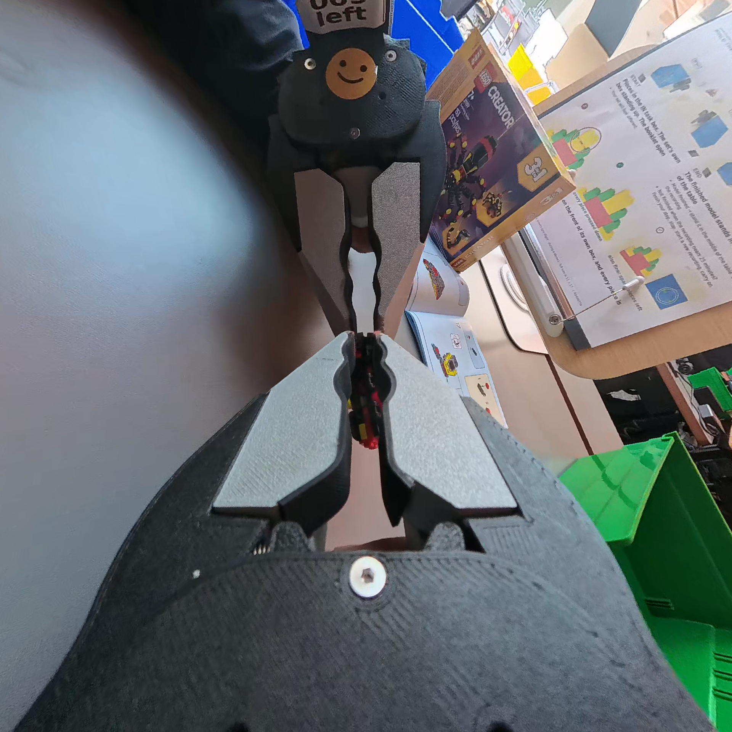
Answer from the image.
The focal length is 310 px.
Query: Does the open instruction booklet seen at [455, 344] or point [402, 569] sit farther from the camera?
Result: The open instruction booklet seen at [455, 344].
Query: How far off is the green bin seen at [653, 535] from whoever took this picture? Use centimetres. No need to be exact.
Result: The green bin seen at [653, 535] sits about 36 centimetres away.
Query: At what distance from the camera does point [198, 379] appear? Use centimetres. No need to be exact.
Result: Somewhere near 16 centimetres.
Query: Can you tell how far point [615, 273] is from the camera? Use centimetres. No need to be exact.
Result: Roughly 33 centimetres from the viewpoint.
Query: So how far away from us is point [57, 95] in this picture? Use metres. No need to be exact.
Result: 0.17 metres from the camera.
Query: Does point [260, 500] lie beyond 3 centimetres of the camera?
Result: Yep
